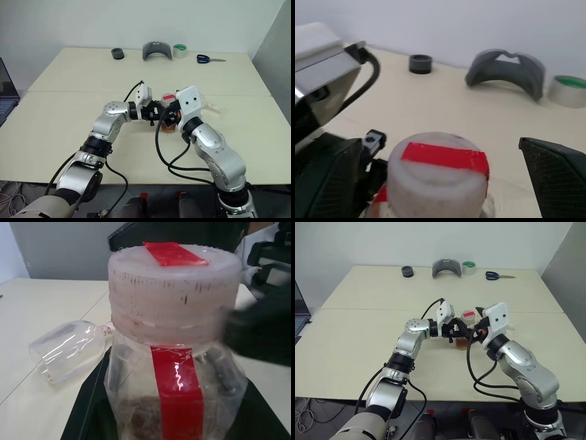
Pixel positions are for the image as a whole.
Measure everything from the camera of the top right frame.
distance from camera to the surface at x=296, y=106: 8.4 centimeters
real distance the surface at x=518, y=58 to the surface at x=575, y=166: 48.3 centimeters
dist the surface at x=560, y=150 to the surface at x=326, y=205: 7.3 centimeters
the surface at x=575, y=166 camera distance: 7.4 centimeters
